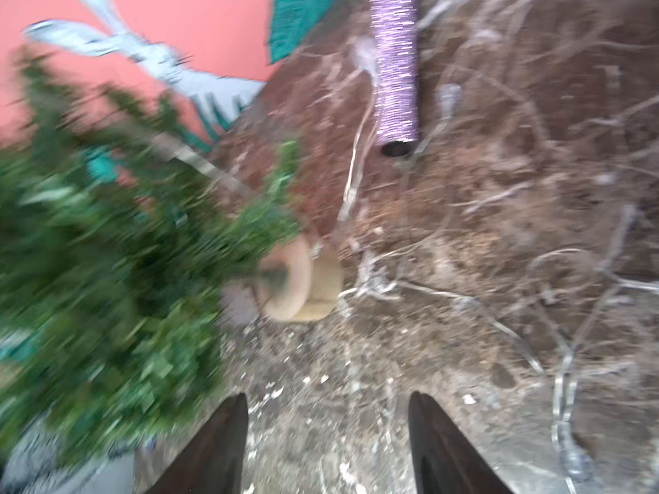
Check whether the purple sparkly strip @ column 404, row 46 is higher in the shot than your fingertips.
yes
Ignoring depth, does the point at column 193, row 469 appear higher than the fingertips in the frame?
no
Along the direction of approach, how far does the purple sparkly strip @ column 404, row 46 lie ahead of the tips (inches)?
10.0in
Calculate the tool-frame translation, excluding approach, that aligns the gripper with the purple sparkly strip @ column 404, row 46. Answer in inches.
right by 2.9in, up by 5.0in
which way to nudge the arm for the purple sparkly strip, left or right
right
